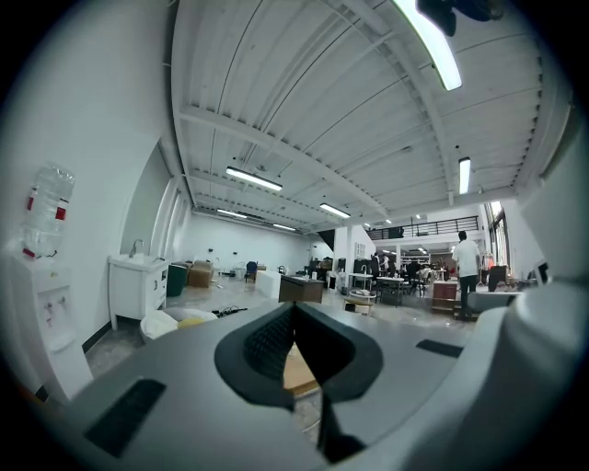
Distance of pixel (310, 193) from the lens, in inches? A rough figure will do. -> Roughly 142 in
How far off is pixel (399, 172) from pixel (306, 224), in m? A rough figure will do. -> Roughly 3.82 m
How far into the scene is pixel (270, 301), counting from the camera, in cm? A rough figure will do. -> Roughly 322 cm
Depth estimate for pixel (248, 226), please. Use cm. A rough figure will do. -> Roughly 532 cm
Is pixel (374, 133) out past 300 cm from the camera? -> No
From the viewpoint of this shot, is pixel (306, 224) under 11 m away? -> Yes
